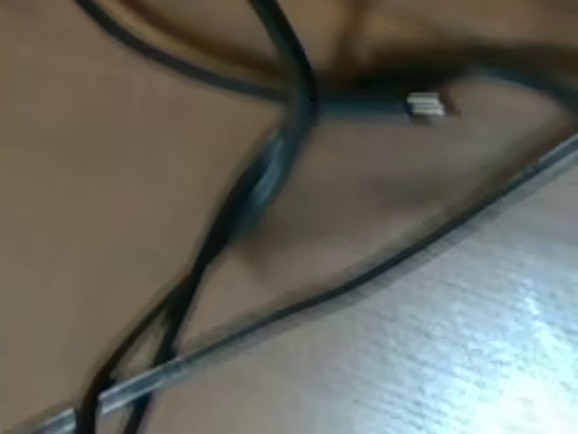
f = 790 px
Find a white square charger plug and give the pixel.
can't see any white square charger plug

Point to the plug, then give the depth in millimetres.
(418, 98), 174 millimetres

